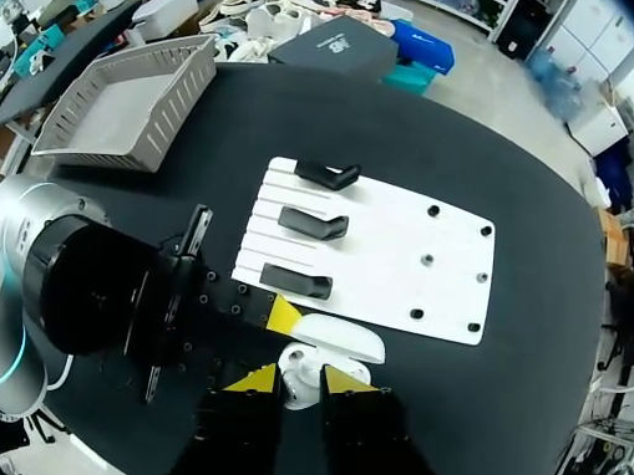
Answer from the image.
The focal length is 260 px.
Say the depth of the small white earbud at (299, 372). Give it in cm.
About 11.0cm.
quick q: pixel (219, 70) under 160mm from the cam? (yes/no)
no
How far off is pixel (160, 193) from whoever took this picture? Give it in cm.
30.3cm or so.
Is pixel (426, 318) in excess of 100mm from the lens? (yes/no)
yes
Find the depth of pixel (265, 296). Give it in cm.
Somewhere near 13.4cm.
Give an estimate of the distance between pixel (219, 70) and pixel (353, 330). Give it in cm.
Straight line: 46.4cm.
